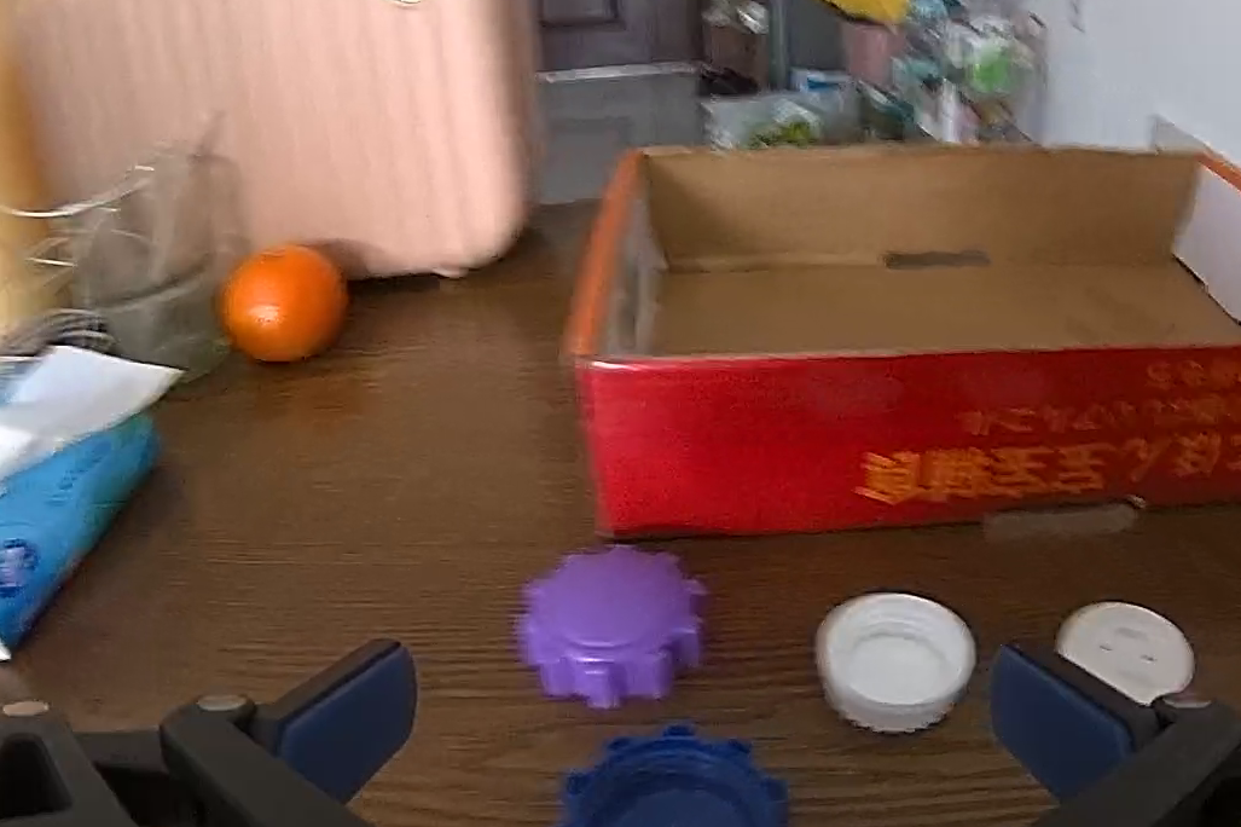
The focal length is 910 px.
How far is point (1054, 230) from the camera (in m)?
0.475
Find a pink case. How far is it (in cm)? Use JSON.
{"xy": [301, 67], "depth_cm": 41.4}
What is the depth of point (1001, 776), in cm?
21.8
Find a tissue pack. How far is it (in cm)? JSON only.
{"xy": [3, 538], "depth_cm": 25.6}
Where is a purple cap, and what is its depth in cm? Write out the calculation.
Location: (613, 632)
Edges: (516, 625), (702, 629)
Apparent size = sqrt((702 - 516)**2 + (629 - 625)**2) = 186 px
Physical size ~ 5.4 cm
Distance = focal length * physical size / apparent size = 910 * 5.4 / 186 = 26.4 cm
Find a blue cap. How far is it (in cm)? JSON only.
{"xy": [673, 814], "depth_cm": 20.6}
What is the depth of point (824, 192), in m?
0.467
